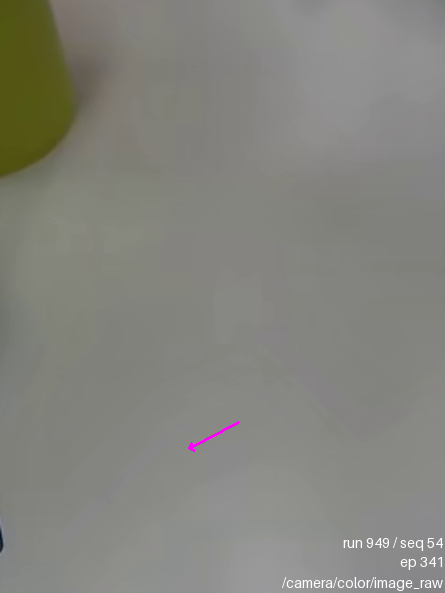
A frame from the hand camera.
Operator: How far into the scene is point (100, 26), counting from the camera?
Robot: 24.8 inches
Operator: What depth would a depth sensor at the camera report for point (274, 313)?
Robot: 16.0 inches
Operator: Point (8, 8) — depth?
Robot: 17.1 inches
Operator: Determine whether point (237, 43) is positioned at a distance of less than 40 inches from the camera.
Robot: yes
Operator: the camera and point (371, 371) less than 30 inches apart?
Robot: yes
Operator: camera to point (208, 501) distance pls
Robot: 13.3 inches
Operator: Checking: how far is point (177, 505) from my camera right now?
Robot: 13.3 inches
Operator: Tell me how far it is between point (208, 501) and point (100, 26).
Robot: 19.5 inches
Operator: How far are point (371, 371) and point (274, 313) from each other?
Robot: 3.0 inches
